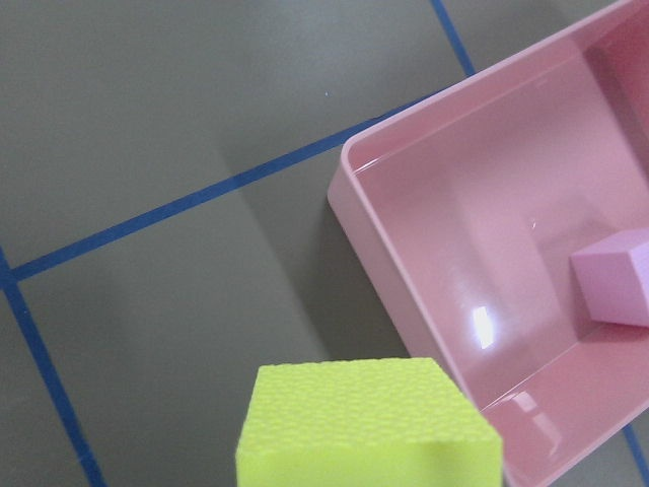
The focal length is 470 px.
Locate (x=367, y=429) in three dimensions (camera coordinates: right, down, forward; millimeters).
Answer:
(8, 32, 83)

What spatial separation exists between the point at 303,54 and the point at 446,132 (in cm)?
13.6

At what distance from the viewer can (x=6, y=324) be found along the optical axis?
0.329 meters

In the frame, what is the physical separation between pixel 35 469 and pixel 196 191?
0.225 meters

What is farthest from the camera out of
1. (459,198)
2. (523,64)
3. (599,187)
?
(599,187)

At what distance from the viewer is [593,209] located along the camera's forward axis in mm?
423

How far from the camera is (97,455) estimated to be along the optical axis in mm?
333

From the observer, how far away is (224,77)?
1.218ft

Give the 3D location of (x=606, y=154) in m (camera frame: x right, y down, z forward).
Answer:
(0.258, -0.083, 0.429)

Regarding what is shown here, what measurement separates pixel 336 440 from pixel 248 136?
1.054 ft

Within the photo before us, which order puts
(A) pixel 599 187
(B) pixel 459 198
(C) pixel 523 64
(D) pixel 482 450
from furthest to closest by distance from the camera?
(A) pixel 599 187, (B) pixel 459 198, (C) pixel 523 64, (D) pixel 482 450

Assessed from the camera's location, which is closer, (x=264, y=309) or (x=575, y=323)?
(x=264, y=309)

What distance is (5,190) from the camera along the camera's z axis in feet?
1.099

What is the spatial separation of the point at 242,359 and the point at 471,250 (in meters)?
0.207

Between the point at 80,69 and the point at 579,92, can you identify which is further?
the point at 579,92

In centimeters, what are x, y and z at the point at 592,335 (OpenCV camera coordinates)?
(23.2, 7.8, 40.7)

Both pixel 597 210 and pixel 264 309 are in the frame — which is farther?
pixel 597 210

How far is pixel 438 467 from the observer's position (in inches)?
3.08

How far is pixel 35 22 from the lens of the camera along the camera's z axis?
0.347 meters

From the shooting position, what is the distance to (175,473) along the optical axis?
1.121ft

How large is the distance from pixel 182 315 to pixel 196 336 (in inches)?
0.75

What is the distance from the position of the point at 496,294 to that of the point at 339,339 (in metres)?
0.140

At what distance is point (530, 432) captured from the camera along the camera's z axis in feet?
1.101
